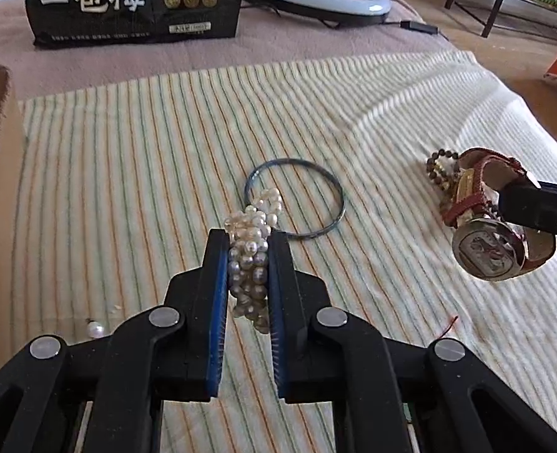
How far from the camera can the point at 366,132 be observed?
321 millimetres

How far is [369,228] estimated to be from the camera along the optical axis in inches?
10.29

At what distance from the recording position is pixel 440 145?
332mm

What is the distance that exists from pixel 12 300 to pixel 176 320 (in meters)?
0.162

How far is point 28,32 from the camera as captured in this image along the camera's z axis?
33.5cm

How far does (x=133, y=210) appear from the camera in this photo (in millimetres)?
232

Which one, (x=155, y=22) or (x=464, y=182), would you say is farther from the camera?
(x=155, y=22)

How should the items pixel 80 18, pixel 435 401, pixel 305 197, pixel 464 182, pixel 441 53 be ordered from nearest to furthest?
pixel 435 401 → pixel 464 182 → pixel 305 197 → pixel 80 18 → pixel 441 53

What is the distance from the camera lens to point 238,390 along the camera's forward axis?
0.184 metres

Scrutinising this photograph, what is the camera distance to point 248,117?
12.02 inches

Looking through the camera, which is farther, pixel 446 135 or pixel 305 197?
pixel 446 135

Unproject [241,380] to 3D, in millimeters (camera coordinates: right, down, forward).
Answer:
(-17, 81, 188)

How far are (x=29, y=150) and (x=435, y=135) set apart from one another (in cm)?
35.4

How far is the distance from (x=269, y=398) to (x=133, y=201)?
5.76 inches

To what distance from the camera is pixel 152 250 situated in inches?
8.63

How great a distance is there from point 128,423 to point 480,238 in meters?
0.138

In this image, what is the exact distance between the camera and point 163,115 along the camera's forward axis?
0.289 m

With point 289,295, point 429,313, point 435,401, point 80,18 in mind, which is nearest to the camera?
point 435,401

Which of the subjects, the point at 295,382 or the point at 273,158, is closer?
the point at 295,382

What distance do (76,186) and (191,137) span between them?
0.313 feet

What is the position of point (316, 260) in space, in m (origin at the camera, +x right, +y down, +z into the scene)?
(0.024, 0.021, 0.239)

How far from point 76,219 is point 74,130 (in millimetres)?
87

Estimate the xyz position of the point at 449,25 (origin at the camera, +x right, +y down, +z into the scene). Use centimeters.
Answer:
(82.4, -88.1, 148.9)
